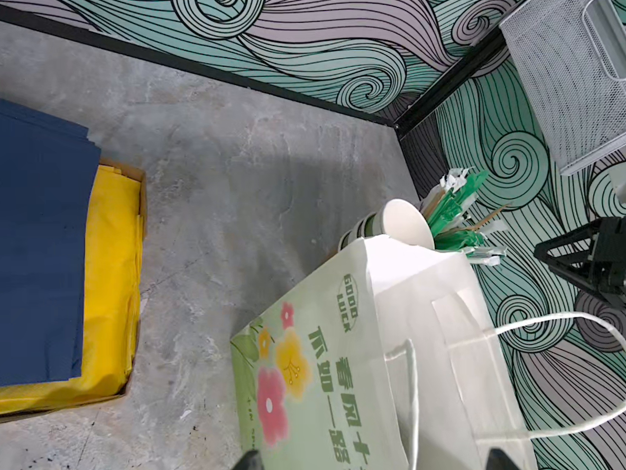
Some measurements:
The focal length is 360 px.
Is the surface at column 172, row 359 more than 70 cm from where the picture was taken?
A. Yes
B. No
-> B.
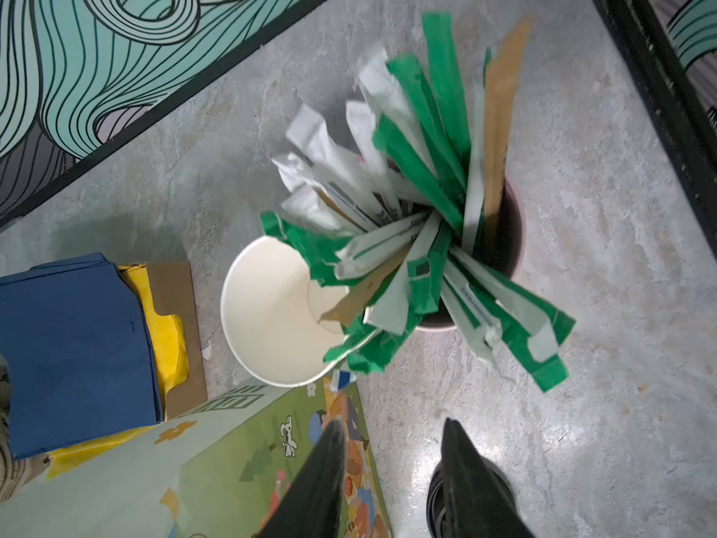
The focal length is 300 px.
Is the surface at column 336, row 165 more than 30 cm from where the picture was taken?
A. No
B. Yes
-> A.
